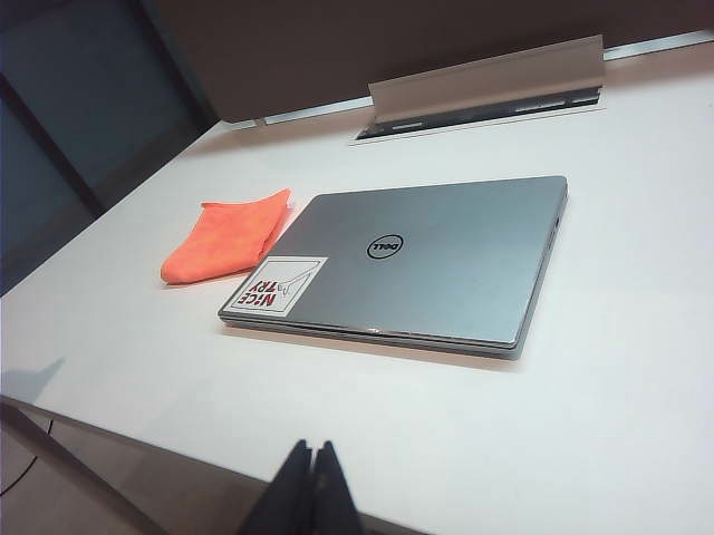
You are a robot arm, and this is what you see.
Q: The thin silver-grey laptop at <427, 266>, relative to the gripper: left side or right side?
A: right
Q: I need the approach-axis distance from the fingertips to the thin silver-grey laptop at <427, 266>.
A: 350 mm
